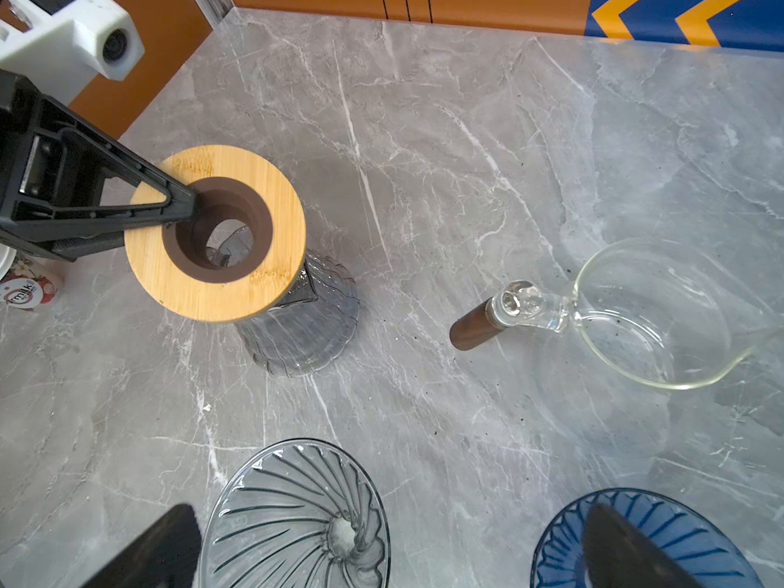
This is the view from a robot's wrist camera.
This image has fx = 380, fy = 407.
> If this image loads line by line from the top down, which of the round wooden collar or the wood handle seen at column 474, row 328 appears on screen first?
the round wooden collar
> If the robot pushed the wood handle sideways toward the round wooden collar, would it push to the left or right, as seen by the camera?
left
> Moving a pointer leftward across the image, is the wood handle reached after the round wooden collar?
no
